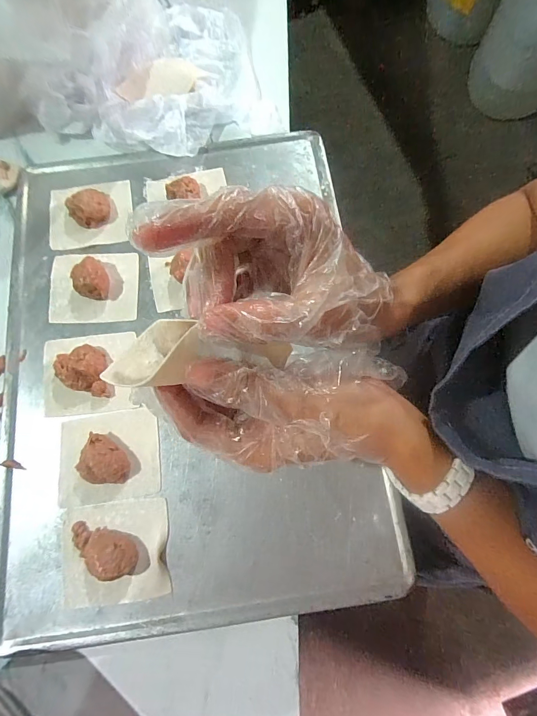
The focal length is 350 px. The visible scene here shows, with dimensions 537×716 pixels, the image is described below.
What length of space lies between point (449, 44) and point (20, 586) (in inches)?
80.93

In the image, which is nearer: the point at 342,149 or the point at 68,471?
the point at 68,471

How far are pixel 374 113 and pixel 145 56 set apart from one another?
1151mm

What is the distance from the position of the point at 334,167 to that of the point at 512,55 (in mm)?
637

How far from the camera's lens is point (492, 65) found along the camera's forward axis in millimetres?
1179

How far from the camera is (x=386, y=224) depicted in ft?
4.05

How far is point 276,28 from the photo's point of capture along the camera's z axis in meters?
0.47

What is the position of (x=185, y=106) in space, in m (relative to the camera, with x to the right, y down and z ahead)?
(-0.089, -0.270, 0.380)

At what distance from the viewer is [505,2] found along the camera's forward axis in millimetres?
1093

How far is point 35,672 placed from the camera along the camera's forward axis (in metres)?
0.27

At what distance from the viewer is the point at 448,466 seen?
0.20 meters

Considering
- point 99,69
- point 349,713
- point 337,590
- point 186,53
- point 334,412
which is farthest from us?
point 349,713

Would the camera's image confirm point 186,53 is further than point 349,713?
No

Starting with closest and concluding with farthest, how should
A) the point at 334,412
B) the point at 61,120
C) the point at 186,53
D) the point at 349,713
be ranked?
the point at 334,412
the point at 61,120
the point at 186,53
the point at 349,713

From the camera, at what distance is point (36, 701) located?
0.857ft

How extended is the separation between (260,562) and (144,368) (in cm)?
20.1

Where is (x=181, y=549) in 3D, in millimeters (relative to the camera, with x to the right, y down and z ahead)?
(-71, 156, 289)

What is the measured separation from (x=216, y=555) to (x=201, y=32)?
0.58m

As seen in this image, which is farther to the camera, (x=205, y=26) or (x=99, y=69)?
(x=205, y=26)

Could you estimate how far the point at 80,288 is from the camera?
0.33 m

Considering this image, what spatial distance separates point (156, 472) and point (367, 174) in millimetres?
1260

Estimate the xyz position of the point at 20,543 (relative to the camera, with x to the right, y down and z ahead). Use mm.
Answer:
(-201, 151, 287)

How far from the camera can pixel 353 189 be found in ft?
3.98
